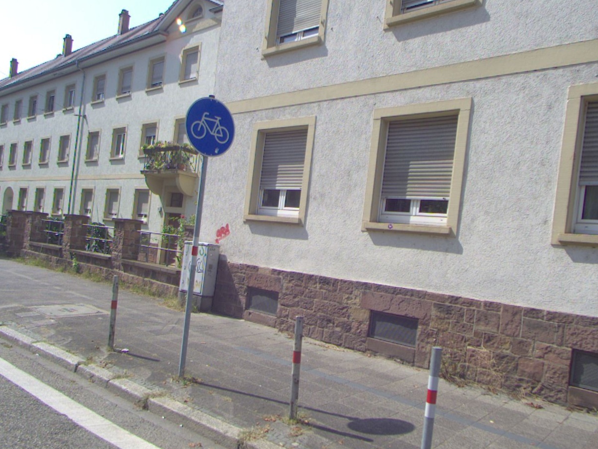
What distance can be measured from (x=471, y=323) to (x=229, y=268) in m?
4.74

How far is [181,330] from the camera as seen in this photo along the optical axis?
7.56 m

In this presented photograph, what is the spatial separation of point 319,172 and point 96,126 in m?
21.8

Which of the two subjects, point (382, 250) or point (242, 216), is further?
point (242, 216)

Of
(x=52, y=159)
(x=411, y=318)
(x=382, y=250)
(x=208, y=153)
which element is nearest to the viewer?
(x=208, y=153)

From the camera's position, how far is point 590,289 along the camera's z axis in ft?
17.9

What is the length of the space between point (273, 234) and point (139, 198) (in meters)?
16.1

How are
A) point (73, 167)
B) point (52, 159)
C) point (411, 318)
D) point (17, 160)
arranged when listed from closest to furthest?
1. point (411, 318)
2. point (73, 167)
3. point (52, 159)
4. point (17, 160)

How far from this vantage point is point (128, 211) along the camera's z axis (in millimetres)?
23461

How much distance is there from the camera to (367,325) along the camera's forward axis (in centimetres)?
721

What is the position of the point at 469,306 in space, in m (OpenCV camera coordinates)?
(2.21, 1.03, 6.27)

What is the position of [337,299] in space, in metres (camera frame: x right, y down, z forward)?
(0.61, 1.14, 7.61)

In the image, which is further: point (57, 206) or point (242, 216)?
point (57, 206)

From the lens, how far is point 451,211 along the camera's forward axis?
6616mm

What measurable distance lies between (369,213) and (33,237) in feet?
42.2

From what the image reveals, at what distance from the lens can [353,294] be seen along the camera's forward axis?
24.4 feet

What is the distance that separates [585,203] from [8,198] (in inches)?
1486

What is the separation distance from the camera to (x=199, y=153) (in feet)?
16.9

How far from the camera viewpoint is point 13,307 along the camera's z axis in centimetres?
801

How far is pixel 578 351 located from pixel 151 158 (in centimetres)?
1887

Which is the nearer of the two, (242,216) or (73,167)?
(242,216)

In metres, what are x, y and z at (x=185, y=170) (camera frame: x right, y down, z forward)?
(-4.85, -2.19, 20.95)

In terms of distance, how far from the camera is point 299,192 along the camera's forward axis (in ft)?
29.6
